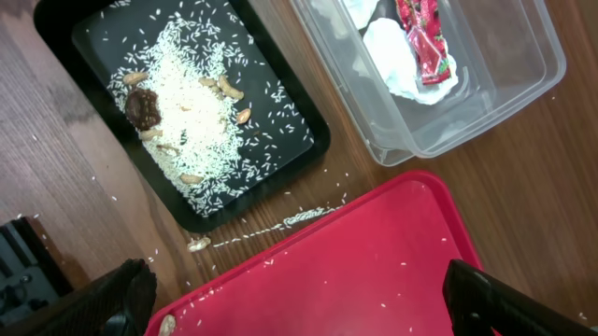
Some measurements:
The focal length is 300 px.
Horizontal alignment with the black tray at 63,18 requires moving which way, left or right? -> left
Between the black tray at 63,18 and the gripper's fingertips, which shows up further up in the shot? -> the black tray at 63,18
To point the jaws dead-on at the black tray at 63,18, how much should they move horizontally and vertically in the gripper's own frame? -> left by 0.24 meters, up by 0.08 meters
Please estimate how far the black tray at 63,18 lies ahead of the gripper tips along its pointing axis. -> 0.27 meters
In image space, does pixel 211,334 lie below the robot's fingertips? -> yes
